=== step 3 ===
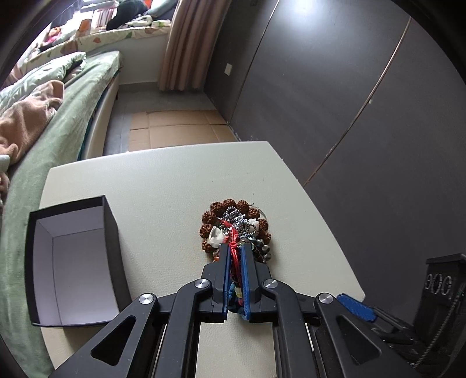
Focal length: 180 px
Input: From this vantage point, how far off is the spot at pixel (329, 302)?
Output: 63 mm
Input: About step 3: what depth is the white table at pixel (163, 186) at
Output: 232 mm
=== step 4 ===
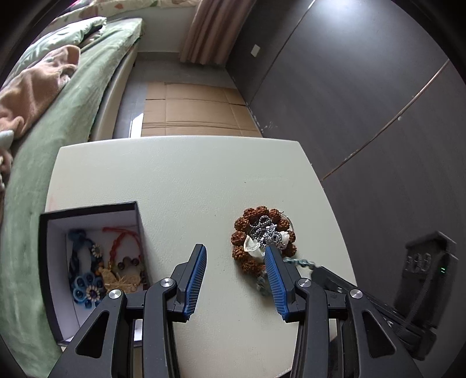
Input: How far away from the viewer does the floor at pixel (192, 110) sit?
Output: 930 mm
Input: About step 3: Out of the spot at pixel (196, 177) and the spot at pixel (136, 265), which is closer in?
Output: the spot at pixel (136, 265)
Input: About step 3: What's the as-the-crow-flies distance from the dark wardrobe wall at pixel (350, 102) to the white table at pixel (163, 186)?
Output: 628 mm
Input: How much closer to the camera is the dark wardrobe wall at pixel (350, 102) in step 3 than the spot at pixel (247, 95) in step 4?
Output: 665 mm
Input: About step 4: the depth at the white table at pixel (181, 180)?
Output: 218 mm
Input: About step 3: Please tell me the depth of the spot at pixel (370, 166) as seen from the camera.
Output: 451 mm
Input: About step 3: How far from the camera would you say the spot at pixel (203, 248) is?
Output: 191 mm
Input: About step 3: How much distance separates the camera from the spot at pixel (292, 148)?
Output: 743 mm
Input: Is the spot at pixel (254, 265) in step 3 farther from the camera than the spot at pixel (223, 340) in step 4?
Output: no
